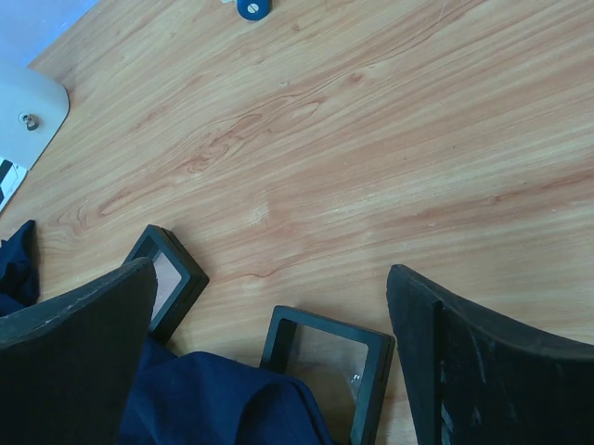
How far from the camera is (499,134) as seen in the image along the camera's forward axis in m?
0.214

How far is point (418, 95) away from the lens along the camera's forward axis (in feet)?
0.808

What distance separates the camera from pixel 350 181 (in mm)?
255

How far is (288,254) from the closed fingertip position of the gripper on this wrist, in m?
0.116

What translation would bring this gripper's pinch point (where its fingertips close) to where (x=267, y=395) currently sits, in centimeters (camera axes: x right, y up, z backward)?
(-0.5, -7.2, -5.6)

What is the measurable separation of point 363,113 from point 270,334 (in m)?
0.153

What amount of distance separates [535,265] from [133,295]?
0.580ft

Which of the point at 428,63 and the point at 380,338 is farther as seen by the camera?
the point at 428,63

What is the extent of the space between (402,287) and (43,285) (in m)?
0.429

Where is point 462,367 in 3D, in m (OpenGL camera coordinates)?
(0.035, -0.031, -0.084)

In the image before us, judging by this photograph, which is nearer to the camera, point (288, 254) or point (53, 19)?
point (288, 254)

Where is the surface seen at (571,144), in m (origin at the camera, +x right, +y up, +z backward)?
(0.133, 0.038, -0.195)

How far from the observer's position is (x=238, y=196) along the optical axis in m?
0.304

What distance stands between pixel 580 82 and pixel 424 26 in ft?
0.327

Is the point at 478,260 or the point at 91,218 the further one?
the point at 91,218

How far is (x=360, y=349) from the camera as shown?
221 mm

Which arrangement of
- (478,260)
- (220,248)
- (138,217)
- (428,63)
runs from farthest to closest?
(138,217) > (220,248) > (428,63) > (478,260)

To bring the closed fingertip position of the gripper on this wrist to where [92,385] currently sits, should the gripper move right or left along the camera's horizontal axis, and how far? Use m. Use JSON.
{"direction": "left", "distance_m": 0.042}

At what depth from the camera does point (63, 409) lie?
3.43 inches

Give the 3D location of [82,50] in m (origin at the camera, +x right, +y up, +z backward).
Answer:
(-0.297, 0.238, -0.536)

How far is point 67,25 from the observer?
23.21 inches

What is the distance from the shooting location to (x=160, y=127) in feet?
1.257

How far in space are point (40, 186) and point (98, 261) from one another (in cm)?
19.3

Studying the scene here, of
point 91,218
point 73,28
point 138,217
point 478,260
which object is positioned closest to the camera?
point 478,260

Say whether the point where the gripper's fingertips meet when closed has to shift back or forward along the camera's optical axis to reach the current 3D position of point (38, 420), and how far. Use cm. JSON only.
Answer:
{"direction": "back", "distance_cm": 7.1}

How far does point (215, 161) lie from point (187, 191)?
3.6 centimetres

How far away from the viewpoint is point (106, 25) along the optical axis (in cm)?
51.6
